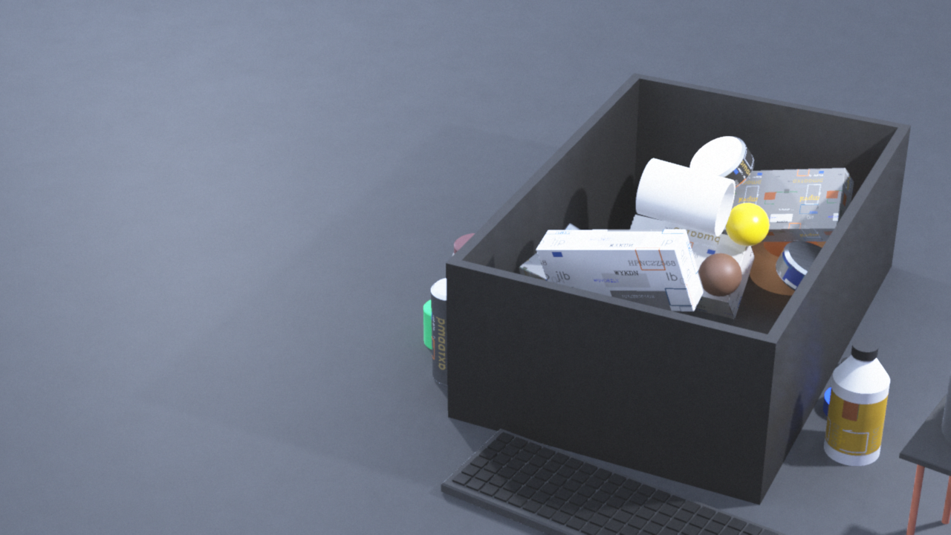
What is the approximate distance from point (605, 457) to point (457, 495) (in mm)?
189

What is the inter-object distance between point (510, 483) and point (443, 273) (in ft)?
1.679

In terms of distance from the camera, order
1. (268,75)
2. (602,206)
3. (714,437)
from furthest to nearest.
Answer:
(268,75)
(602,206)
(714,437)

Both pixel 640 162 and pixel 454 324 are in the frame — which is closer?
pixel 454 324

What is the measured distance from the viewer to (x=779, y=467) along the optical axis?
2.042 m

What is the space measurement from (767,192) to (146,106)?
1.120 m

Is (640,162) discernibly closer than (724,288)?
No

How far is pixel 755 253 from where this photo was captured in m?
2.387

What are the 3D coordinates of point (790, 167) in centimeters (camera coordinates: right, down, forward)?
(44.3, -14.0, 243.4)

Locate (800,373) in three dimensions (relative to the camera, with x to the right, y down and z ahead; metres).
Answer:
(0.381, 0.124, 2.031)

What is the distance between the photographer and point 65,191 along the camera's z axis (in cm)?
265.4

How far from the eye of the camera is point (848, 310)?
2.219 m

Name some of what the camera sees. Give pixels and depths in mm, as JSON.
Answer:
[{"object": "can", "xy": [725, 160], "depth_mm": 2345}]

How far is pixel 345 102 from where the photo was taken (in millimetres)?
2928

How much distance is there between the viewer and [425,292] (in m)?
2.394

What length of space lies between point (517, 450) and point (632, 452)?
136 mm

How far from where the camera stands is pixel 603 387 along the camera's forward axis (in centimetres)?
200.8

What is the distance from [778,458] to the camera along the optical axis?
2.023 meters
